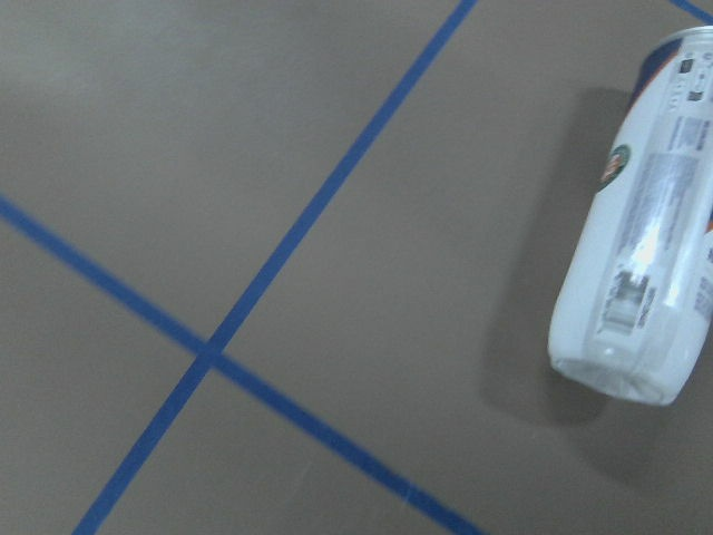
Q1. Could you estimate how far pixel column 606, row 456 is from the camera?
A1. 12.1 in from the camera.

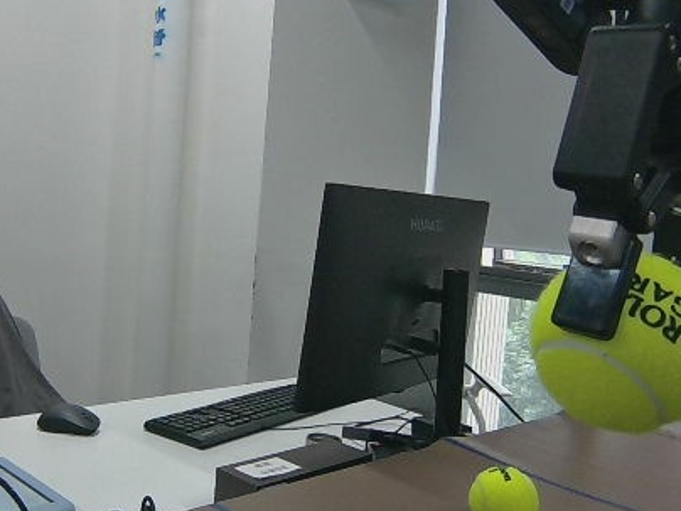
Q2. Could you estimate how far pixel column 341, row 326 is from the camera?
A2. 43.4 in from the camera.

